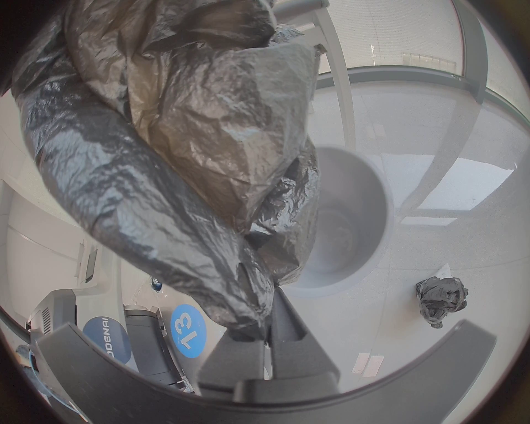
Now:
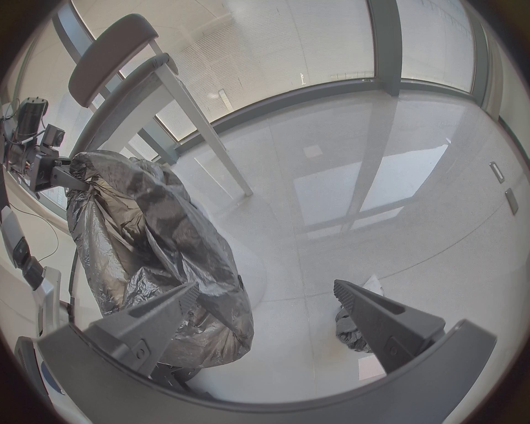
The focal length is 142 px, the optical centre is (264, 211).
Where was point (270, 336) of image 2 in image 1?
[349, 299]
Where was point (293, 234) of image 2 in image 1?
hidden
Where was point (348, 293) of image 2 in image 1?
on the gripper
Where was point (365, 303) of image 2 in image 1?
on the gripper
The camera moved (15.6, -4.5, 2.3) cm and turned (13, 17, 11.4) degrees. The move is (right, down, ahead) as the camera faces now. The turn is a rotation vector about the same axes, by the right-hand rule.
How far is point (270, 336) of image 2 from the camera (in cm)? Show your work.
In image 1: (349, 299)
Lens distortion: too large to triangulate
Depth ≈ 26.7 cm
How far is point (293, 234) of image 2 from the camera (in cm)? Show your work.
In image 1: hidden, so can't triangulate
Depth ≈ 37.3 cm
